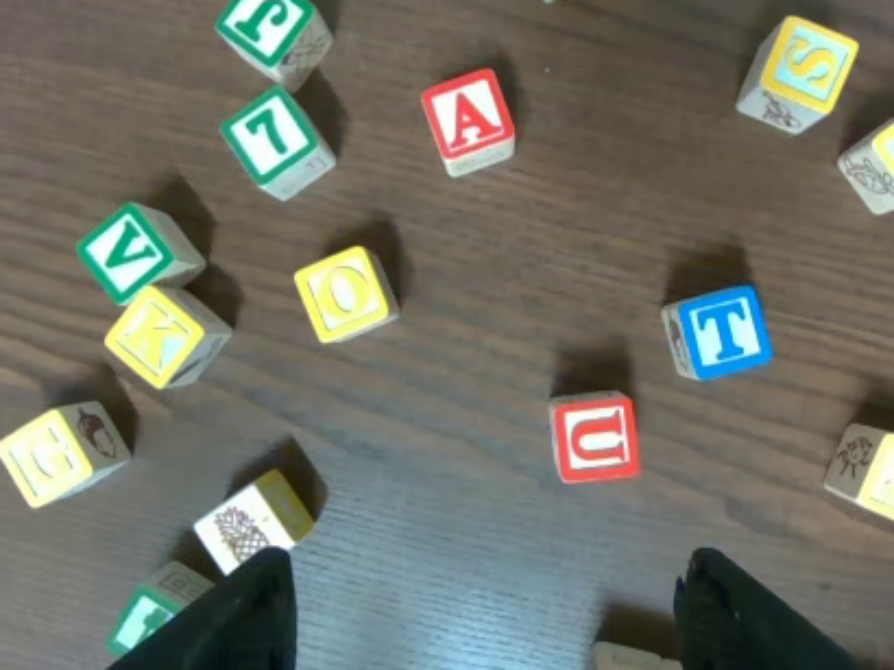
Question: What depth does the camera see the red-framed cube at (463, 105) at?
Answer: 0.271m

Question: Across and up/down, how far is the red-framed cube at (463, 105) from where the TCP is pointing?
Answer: left: 0.006m and up: 0.033m

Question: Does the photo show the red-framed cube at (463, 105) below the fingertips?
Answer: no

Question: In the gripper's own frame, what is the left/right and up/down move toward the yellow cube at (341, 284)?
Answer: left: 0.053m and down: 0.029m

